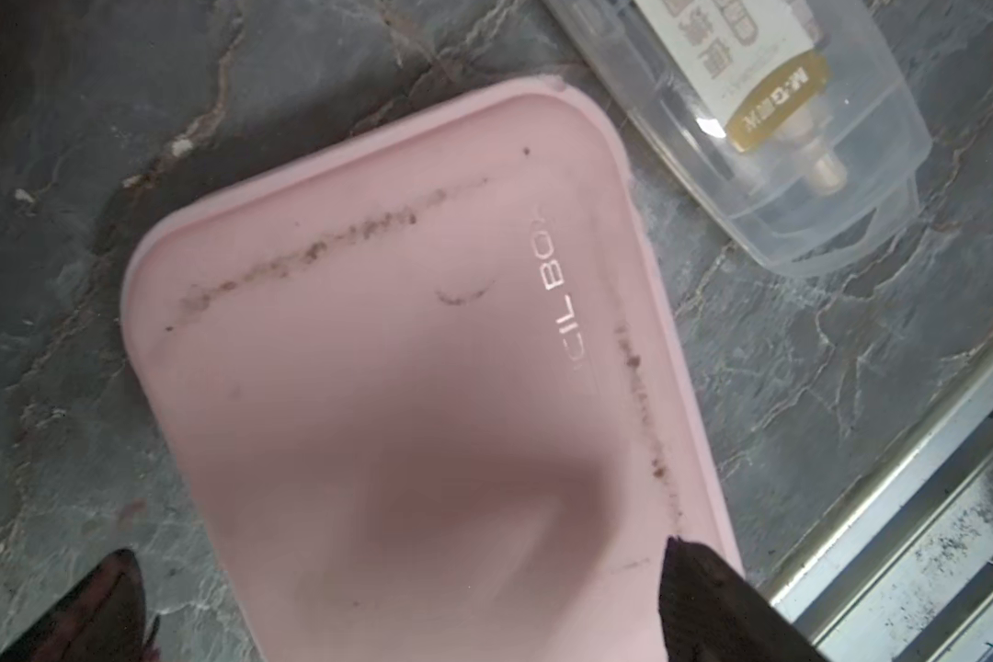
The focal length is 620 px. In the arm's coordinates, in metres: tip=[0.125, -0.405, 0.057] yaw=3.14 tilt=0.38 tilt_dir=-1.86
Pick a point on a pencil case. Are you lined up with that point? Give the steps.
Pencil case: at (391, 387)
Where the gripper would land: (399, 534)
Offset right in the picture ≈ -0.001 m
Offset up in the picture ≈ 0.026 m
Picture right, in the arm's axes = (cos(yaw), sin(yaw)) = (cos(3.14), sin(3.14)) = (-1.000, 0.002)
Picture up, in the arm's axes = (-sin(yaw), cos(yaw)) = (-0.002, -1.000)
Move = offset right × picture right + offset up × picture up = -0.001 × (-1.000, 0.002) + 0.026 × (-0.002, -1.000) = (0.001, -0.026) m
Goal = tip + move = (0.125, -0.405) + (0.001, -0.026) = (0.126, -0.431) m
Length of the move = √(0.001² + (-0.026)²) = 0.026 m
Lined up (within 0.02 m)? 0.026 ≥ 0.02, so no
